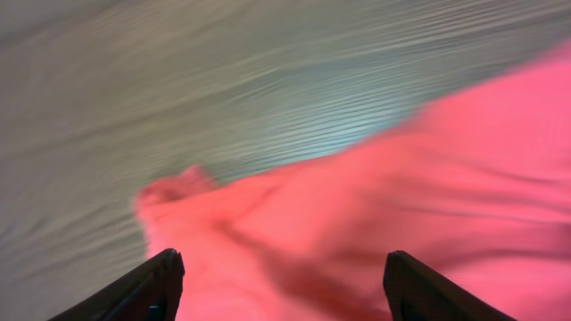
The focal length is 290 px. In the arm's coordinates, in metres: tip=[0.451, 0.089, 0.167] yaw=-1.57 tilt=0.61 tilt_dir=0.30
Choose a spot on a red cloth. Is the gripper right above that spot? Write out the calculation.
Red cloth: pixel (447, 191)
Spot straight below the gripper: (321, 226)
Error right in the picture ≈ 0.106 m
Error up in the picture ≈ 0.032 m
Picture right, in the arm's axes = (cos(yaw), sin(yaw)) = (cos(-1.57), sin(-1.57)) = (0.001, -1.000)
Picture up, in the arm's axes = (-sin(yaw), cos(yaw)) = (1.000, 0.001)
Move = error right × picture right + error up × picture up = 0.106 × (0.001, -1.000) + 0.032 × (1.000, 0.001) = (0.032, -0.106) m
Target = tip + move = (0.451, 0.089) + (0.032, -0.106) = (0.483, -0.017) m
Distance to move = √(0.032² + (-0.106)²) = 0.111 m
Lined up (within 0.02 m)? 0.111 ≥ 0.02, so no
